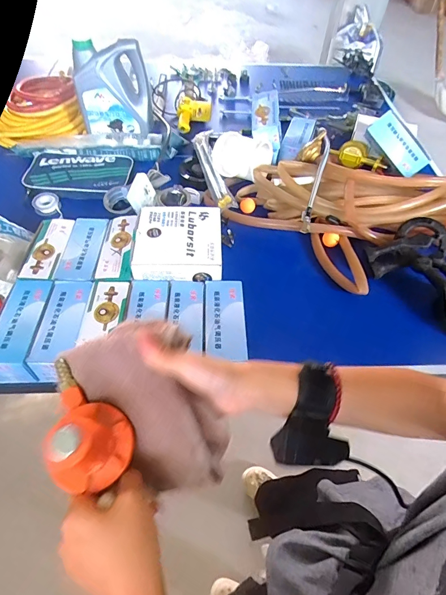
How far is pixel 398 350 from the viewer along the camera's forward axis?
0.773 m

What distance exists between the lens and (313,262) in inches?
33.37

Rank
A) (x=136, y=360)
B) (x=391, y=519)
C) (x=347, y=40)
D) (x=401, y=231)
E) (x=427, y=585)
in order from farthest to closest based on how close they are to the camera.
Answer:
(x=347, y=40) → (x=401, y=231) → (x=391, y=519) → (x=136, y=360) → (x=427, y=585)

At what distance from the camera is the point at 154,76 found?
1.451 meters

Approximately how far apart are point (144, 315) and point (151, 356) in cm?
37.2

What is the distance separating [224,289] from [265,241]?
0.746 feet

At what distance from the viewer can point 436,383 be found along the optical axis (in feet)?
1.137

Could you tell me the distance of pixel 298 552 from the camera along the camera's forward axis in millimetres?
379

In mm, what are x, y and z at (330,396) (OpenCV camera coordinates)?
(104, 96, 349)

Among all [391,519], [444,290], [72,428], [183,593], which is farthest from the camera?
[183,593]

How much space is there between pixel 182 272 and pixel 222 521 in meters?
0.921

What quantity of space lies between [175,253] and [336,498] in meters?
0.498

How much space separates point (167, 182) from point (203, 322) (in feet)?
1.664

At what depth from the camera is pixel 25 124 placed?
1094mm

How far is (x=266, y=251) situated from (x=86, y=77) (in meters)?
0.684

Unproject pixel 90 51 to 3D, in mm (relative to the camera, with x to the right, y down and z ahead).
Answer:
(-349, -645, 948)

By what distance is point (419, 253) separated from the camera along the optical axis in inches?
32.10

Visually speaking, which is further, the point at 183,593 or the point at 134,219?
the point at 183,593

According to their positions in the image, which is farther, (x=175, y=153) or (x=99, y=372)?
(x=175, y=153)

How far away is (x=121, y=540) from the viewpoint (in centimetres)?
26.3

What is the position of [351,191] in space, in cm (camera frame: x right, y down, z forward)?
(34.2, -28.3, 96.3)

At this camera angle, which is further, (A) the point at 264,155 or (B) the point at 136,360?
(A) the point at 264,155

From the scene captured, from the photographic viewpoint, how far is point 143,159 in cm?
107.6
